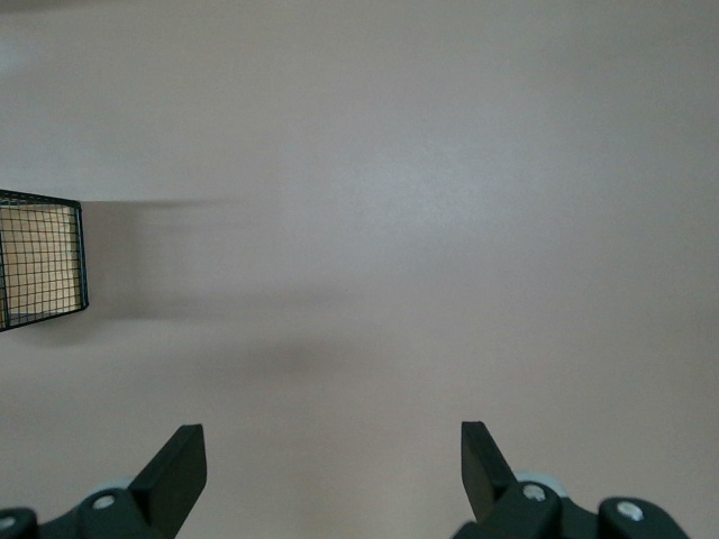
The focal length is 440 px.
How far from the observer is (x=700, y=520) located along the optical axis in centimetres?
66.8

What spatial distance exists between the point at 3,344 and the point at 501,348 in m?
0.74

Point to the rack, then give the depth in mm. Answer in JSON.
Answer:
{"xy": [39, 258], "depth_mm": 546}

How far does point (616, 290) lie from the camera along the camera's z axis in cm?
63.7

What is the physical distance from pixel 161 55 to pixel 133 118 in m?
0.10

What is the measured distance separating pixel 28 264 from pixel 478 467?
60.1 centimetres

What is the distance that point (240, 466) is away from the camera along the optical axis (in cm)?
65.5

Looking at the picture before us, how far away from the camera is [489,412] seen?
2.137ft

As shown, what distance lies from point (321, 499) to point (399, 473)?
0.12m

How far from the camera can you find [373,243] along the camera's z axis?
0.63 meters

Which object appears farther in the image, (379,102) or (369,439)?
(369,439)

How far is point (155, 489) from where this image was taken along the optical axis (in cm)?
11.4

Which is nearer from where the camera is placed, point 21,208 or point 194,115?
point 21,208

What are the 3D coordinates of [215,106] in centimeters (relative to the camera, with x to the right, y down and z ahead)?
(-20.8, -23.4, 61.2)

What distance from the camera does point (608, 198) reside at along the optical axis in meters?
0.63

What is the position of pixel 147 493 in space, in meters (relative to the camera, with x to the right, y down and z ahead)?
(-0.056, 0.058, 0.113)

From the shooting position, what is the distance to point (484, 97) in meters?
0.61

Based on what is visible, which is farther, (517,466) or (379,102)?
(517,466)
